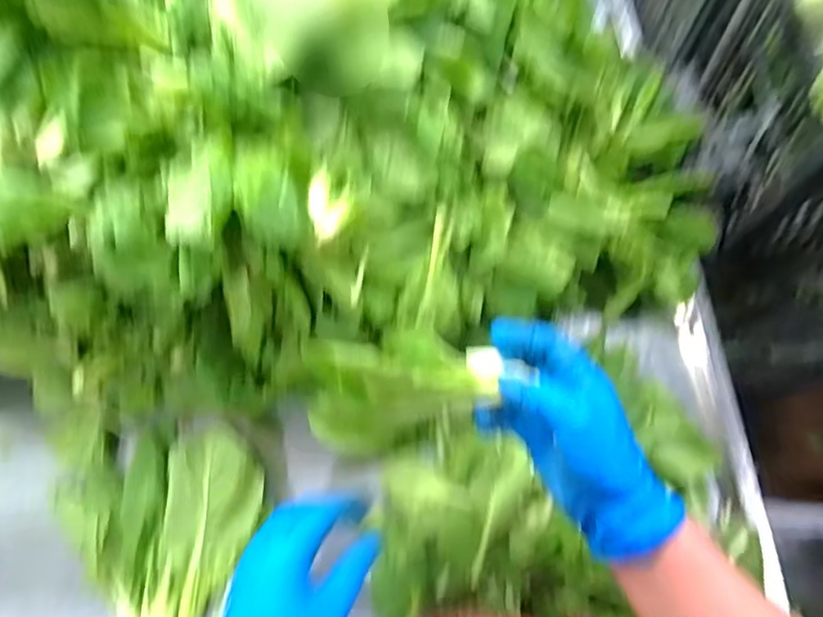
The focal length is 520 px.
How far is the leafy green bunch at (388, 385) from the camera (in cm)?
36.3
